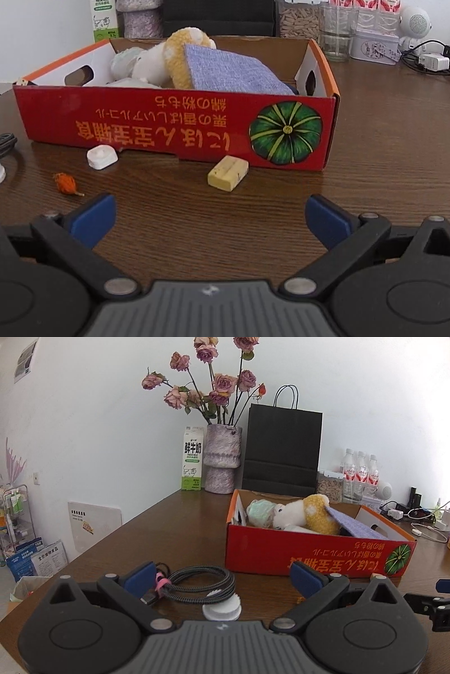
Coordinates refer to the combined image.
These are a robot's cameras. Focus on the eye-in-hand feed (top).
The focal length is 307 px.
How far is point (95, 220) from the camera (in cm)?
10.8
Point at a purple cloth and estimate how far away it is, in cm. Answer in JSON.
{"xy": [232, 74], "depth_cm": 31.4}
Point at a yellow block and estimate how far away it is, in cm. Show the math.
Position in the image: (228, 173)
Opposite edges: (215, 187), (241, 158)
Apparent size = √((241 − 215)² + (187 − 158)²) = 39 px
Physical size ≈ 3.3 cm
Depth = focal length × physical size / apparent size = 307 × 3.3 / 39 = 26.0 cm
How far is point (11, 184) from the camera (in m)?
0.246
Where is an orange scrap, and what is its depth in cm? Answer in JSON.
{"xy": [65, 183], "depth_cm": 23.2}
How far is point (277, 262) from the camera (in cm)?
17.4
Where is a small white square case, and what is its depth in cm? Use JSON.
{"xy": [103, 156], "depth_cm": 27.2}
